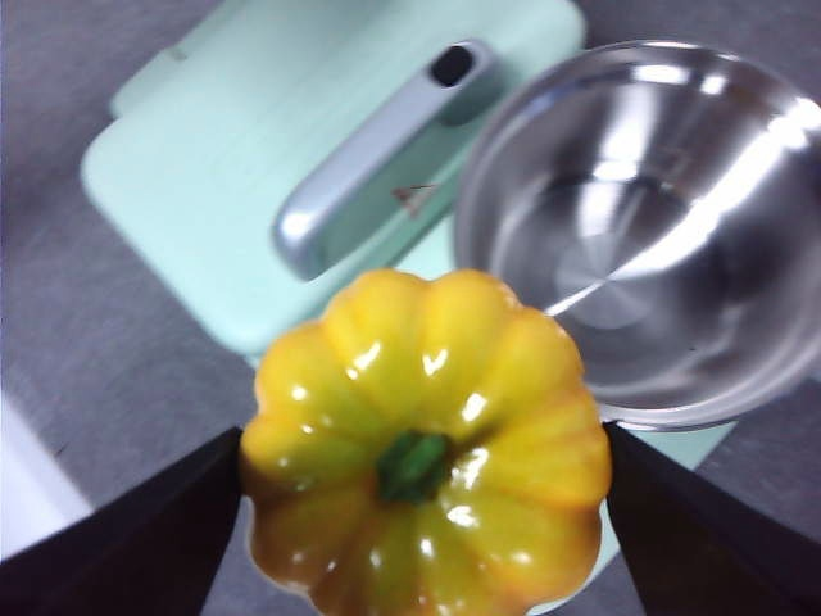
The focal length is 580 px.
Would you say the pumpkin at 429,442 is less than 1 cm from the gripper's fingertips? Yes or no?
no
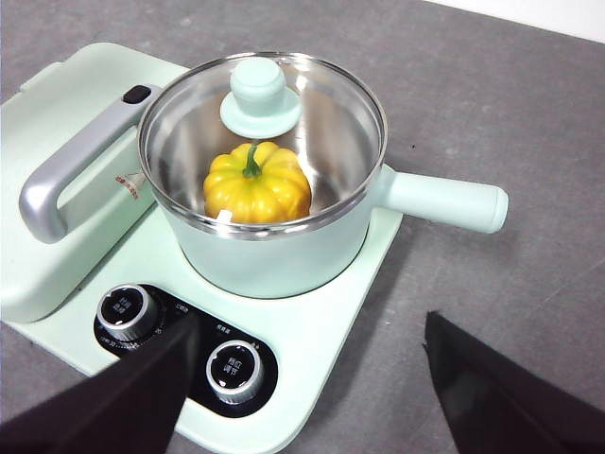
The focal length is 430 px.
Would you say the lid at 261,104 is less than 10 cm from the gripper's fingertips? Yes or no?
no
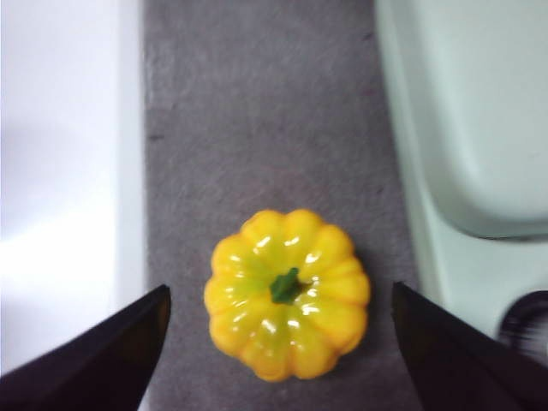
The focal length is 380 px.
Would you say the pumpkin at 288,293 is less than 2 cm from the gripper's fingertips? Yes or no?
no
